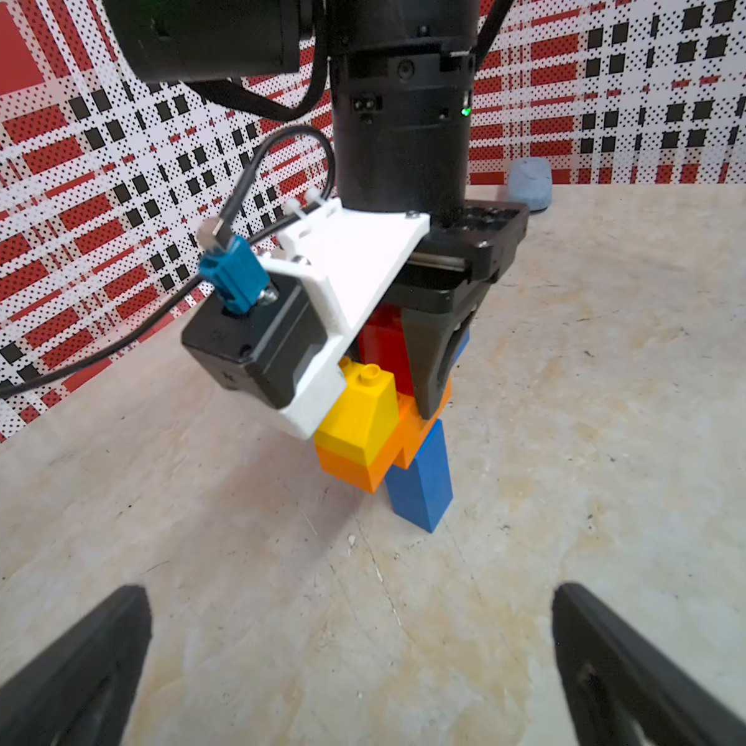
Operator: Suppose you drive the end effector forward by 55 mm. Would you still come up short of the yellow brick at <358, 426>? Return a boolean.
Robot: True
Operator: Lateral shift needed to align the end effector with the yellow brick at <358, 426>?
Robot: Right by 6 mm.
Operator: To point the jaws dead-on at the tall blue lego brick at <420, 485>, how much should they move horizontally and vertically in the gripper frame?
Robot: Right by 47 mm, down by 92 mm.
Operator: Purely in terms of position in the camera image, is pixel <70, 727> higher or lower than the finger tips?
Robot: Lower.
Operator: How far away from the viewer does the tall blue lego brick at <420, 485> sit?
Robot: Approx. 262 mm.
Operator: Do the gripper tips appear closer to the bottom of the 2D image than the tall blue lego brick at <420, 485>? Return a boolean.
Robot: True.
